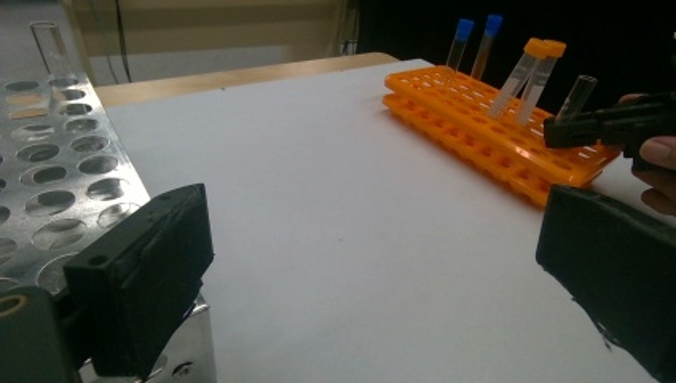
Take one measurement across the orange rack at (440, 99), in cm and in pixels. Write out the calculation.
Real span ≈ 24.4 cm
Opposite edges: (386, 77), (588, 183)
Span in pixels = sqrt((588 - 386)^2 + (183 - 77)^2) = 228 px
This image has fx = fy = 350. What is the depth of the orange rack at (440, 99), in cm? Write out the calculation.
Depth = focal length * real span / span in pixels = 350 * 24.4 / 228 = 37.5 cm
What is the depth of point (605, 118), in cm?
31.3
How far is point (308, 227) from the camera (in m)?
0.276
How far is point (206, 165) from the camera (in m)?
0.318
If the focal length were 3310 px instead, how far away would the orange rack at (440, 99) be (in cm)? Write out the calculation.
Depth = focal length * real span / span in pixels = 3310 * 24.4 / 228 = 354.2 cm
